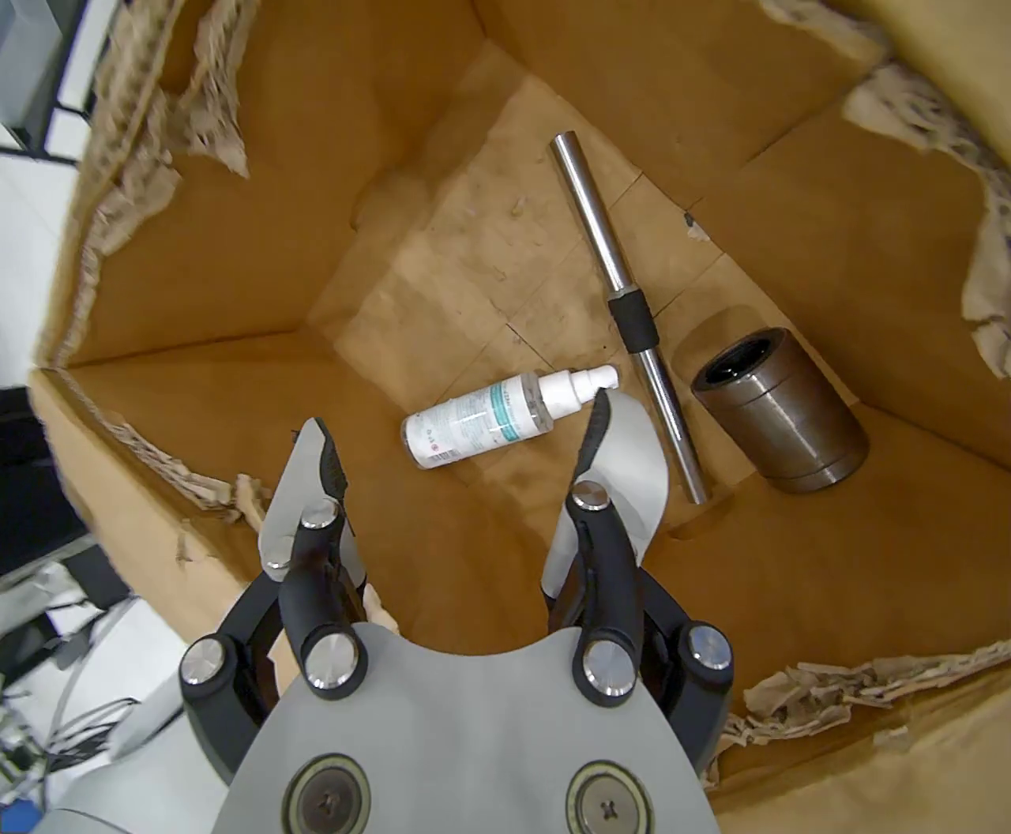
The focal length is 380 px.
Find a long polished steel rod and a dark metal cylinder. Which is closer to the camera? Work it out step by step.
Long polished steel rod: at (626, 302), depth ≈ 20.3 cm
Dark metal cylinder: at (763, 389), depth ≈ 17.2 cm
Compare the depths: 17.2 < 20.3
Closer: dark metal cylinder
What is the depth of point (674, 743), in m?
0.05
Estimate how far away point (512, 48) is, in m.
0.19
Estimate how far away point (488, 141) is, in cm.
21.5
